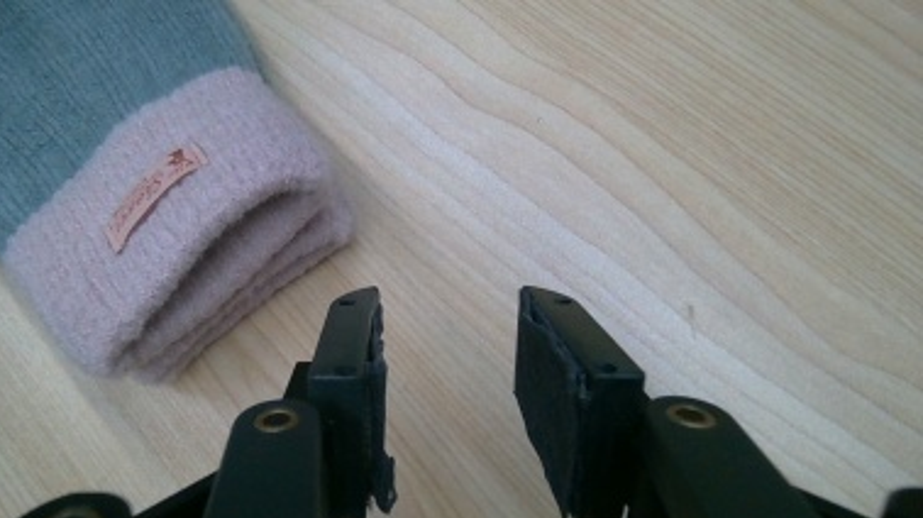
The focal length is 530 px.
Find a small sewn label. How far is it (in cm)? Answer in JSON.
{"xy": [184, 160], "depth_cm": 13.1}
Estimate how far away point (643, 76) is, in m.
0.18
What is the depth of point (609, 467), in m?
0.07
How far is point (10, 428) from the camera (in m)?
0.15
